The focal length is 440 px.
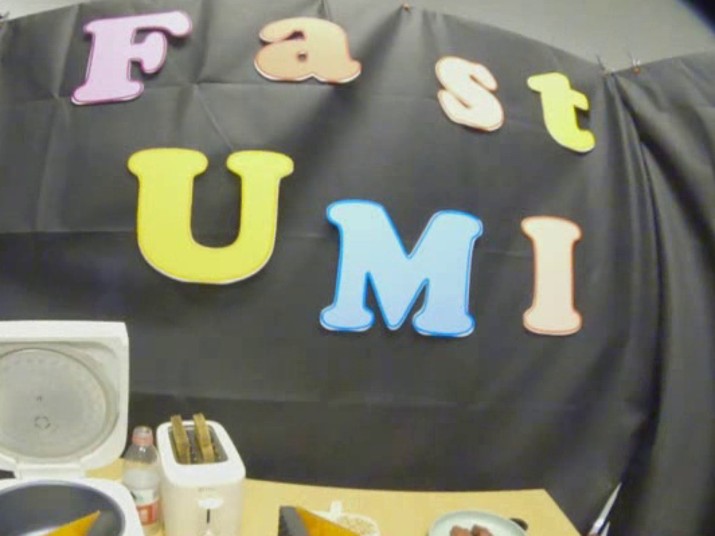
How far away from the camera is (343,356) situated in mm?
490

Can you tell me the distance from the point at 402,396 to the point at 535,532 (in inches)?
12.00

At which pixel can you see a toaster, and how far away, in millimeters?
(200, 484), 310 millimeters

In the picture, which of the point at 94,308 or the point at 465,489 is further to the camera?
the point at 465,489

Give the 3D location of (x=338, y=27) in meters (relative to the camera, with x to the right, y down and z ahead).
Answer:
(0.010, -0.346, 0.470)

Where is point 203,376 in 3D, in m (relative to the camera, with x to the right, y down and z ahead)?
(-0.175, 0.143, 0.457)

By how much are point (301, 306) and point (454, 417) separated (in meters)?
0.265

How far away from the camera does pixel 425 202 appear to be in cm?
50.1

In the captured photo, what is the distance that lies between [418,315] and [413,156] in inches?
8.21

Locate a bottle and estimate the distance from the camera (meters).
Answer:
(143,477), 0.322 meters

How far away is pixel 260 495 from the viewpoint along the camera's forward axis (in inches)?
17.27

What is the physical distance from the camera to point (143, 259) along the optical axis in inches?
17.13

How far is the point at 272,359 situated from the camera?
1.550 ft

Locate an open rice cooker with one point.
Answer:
(51, 515)

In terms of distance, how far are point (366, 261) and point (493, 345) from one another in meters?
0.210

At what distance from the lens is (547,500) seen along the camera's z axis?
55.0 centimetres

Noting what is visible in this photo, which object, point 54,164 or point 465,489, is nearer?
point 54,164

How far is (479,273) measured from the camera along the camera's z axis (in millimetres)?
521

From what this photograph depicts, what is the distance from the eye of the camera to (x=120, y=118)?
1.394 ft
